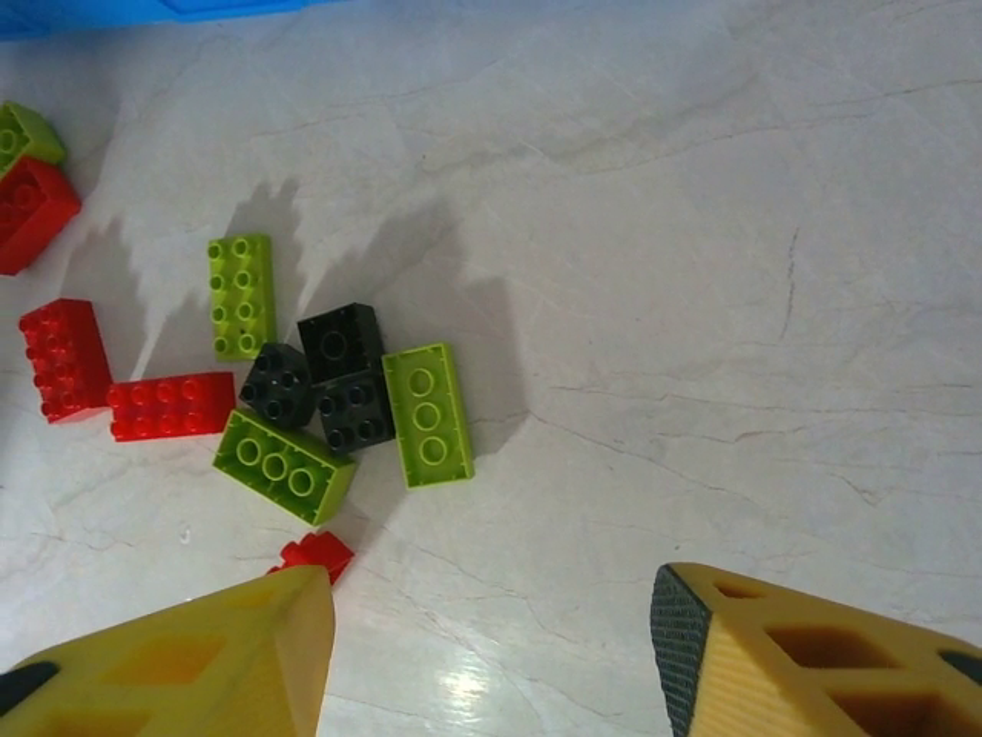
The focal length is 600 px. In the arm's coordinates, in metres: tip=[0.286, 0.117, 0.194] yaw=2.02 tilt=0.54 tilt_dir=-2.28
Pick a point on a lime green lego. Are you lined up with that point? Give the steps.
Lime green lego: at (240, 260)
Spot straight below the gripper: (586, 460)
Gap right in the image ≈ -0.172 m
Gap up in the image ≈ 0.099 m
Image right, in the arm's axes = (cos(yaw), sin(yaw)) = (cos(2.02), sin(2.02)) = (-0.434, 0.901)
Image up, in the arm's axes = (-sin(yaw), cos(yaw)) = (-0.901, -0.434)
Move = gap right × image right + gap up × image up = -0.172 × (-0.434, 0.901) + 0.099 × (-0.901, -0.434) = (-0.015, -0.198) m
Goal = tip + move = (0.286, 0.117) + (-0.015, -0.198) = (0.271, -0.081) m
Length of the move = √((-0.015)² + (-0.198)²) = 0.199 m
Lined up (within 0.02 m)? 0.199 ≥ 0.02, so no
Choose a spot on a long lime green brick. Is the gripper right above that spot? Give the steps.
Long lime green brick: at (281, 464)
Spot straight below the gripper: (586, 460)
Gap right in the image ≈ -0.149 m
Gap up in the image ≈ -0.005 m
Image right, in the arm's axes = (cos(yaw), sin(yaw)) = (cos(2.02), sin(2.02)) = (-0.434, 0.901)
Image up, in the arm's axes = (-sin(yaw), cos(yaw)) = (-0.901, -0.434)
Move = gap right × image right + gap up × image up = -0.149 × (-0.434, 0.901) + (-0.005) × (-0.901, -0.434) = (0.069, -0.132) m
Goal = tip + move = (0.286, 0.117) + (0.069, -0.132) = (0.355, -0.015) m
Length of the move = √(0.069² + (-0.132)²) = 0.149 m
Lined up (within 0.02 m)? 0.149 ≥ 0.02, so no
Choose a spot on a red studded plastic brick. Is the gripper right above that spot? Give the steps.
Red studded plastic brick: at (66, 353)
Spot straight below the gripper: (586, 460)
Gap right in the image ≈ -0.279 m
Gap up in the image ≈ 0.053 m
Image right, in the arm's axes = (cos(yaw), sin(yaw)) = (cos(2.02), sin(2.02)) = (-0.434, 0.901)
Image up, in the arm's axes = (-sin(yaw), cos(yaw)) = (-0.901, -0.434)
Move = gap right × image right + gap up × image up = -0.279 × (-0.434, 0.901) + 0.053 × (-0.901, -0.434) = (0.073, -0.274) m
Goal = tip + move = (0.286, 0.117) + (0.073, -0.274) = (0.359, -0.157) m
Length of the move = √(0.073² + (-0.274)²) = 0.284 m
Lined up (within 0.02 m)? 0.284 ≥ 0.02, so no
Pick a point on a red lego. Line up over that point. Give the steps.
Red lego: at (39, 200)
Spot straight below the gripper: (586, 460)
Gap right in the image ≈ -0.296 m
Gap up in the image ≈ 0.138 m
Image right, in the arm's axes = (cos(yaw), sin(yaw)) = (cos(2.02), sin(2.02)) = (-0.434, 0.901)
Image up, in the arm's axes = (-sin(yaw), cos(yaw)) = (-0.901, -0.434)
Move = gap right × image right + gap up × image up = -0.296 × (-0.434, 0.901) + 0.138 × (-0.901, -0.434) = (0.004, -0.327) m
Goal = tip + move = (0.286, 0.117) + (0.004, -0.327) = (0.290, -0.210) m
Length of the move = √(0.004² + (-0.327)²) = 0.327 m
Lined up to begin with (within 0.02 m)? 0.327 ≥ 0.02, so no
